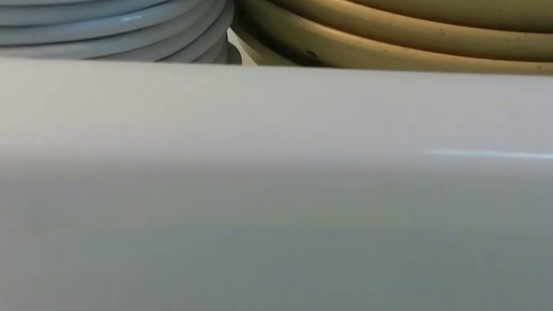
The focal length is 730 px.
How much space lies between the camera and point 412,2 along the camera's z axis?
26.6 centimetres

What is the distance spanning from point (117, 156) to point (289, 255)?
4.6 centimetres

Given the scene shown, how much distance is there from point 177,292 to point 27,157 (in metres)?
0.052

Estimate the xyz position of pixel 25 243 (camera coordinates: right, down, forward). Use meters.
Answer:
(-0.056, 0.020, 0.167)

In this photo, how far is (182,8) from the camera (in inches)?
10.05

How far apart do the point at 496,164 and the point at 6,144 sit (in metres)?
0.098

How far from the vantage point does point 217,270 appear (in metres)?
0.172

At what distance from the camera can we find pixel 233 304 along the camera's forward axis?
181mm

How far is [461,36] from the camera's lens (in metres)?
0.268

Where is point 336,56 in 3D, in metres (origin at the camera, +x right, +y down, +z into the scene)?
(0.023, -0.038, 0.285)

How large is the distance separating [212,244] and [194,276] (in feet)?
0.044

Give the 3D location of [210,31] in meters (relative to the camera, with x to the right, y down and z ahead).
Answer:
(-0.024, -0.046, 0.279)

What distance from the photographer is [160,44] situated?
25.6 centimetres

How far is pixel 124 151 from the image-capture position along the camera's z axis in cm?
14.7

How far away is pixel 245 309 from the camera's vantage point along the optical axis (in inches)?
7.20

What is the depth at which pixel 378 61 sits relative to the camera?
0.279 m
